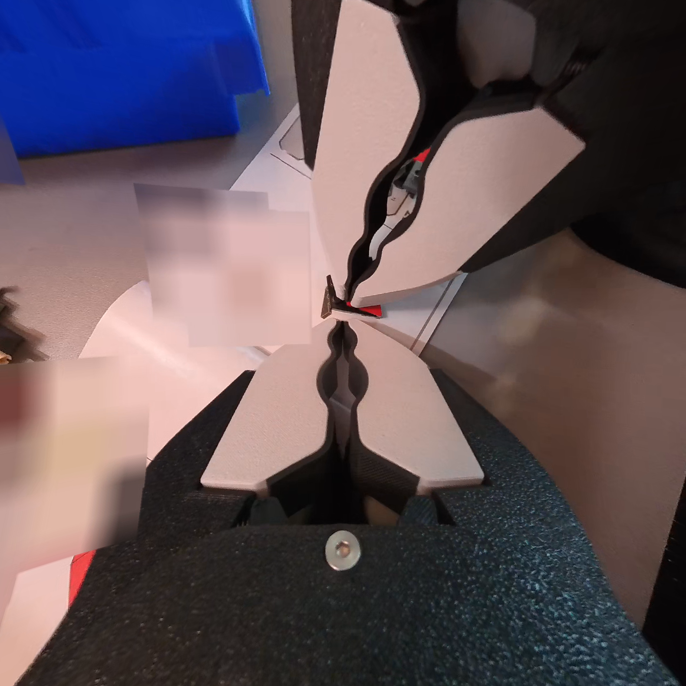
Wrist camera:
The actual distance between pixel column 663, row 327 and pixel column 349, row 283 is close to 7 inches.
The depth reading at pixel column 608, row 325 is 6 inches.
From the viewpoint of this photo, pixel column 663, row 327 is 6 inches away.
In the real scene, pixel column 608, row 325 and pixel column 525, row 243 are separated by 5 inches, point to point.
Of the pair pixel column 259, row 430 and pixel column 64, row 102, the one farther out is pixel column 64, row 102.
